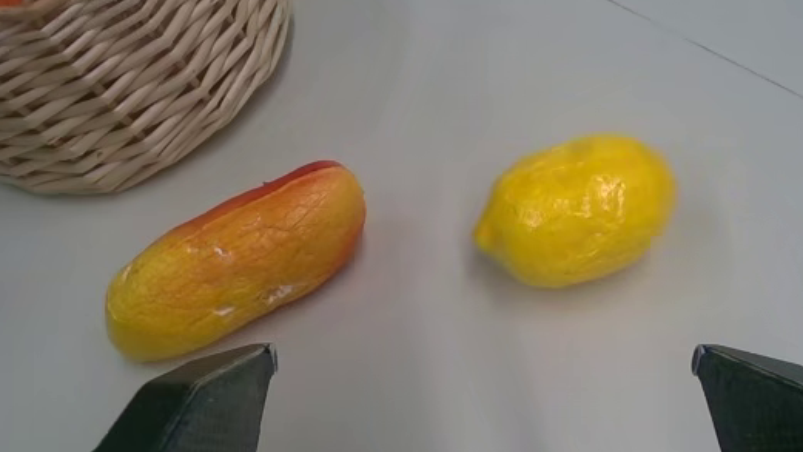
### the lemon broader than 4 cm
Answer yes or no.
yes

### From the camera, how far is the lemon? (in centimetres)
21.2

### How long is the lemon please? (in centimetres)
7.6

